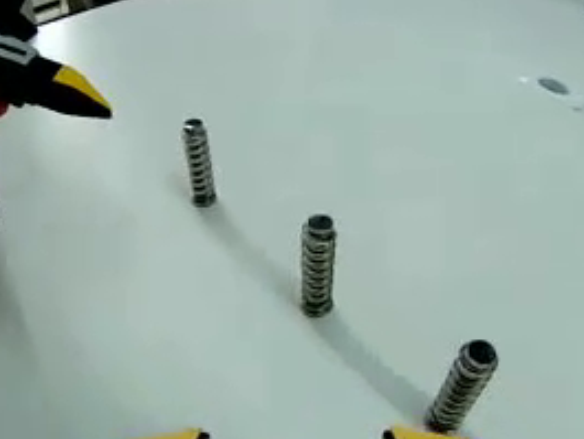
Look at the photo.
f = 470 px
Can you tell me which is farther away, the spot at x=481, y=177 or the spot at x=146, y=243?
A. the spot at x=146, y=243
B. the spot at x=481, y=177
B
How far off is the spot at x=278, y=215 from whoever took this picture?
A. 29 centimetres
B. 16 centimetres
A
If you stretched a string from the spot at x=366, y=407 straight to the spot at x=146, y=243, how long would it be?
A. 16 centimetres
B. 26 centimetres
A
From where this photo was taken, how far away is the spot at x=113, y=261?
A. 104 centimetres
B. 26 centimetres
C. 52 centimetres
B
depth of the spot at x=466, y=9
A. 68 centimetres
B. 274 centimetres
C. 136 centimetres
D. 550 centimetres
A
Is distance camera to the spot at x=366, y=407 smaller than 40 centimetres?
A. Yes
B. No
A
